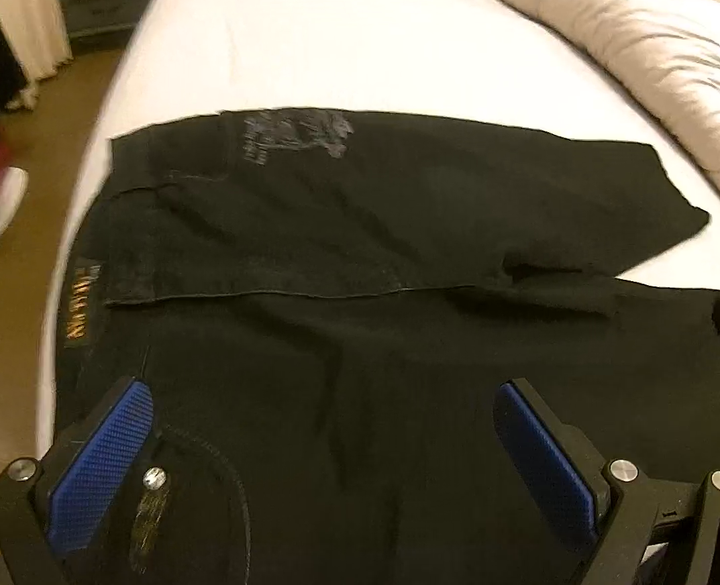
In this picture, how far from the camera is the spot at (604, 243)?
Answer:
421 mm.
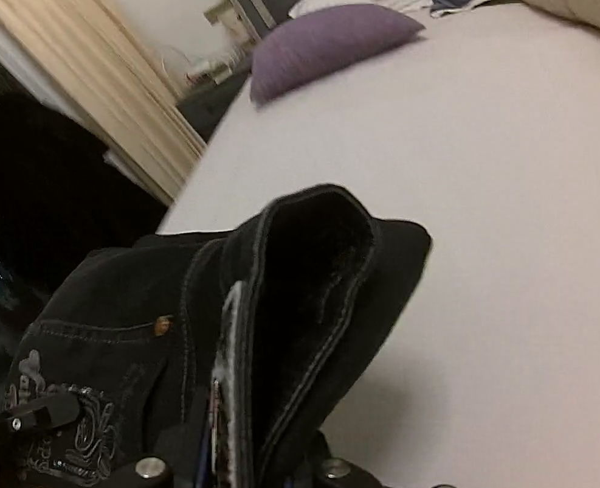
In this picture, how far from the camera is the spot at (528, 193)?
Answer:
355 mm.
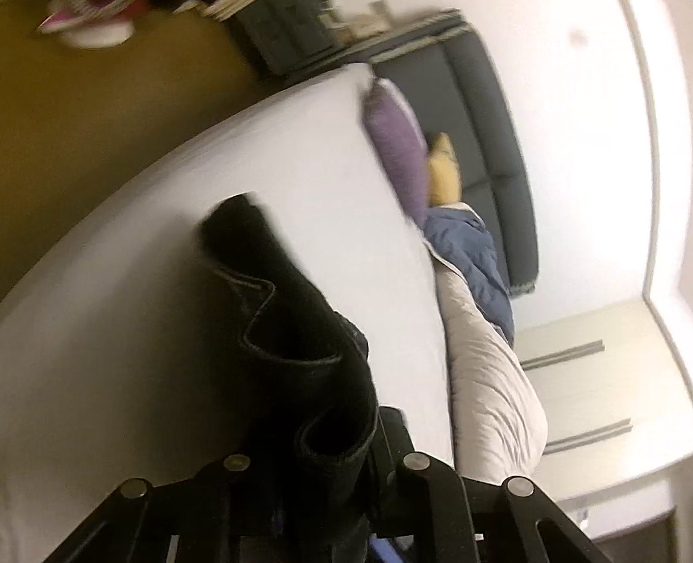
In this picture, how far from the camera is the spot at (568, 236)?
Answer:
2354 mm.
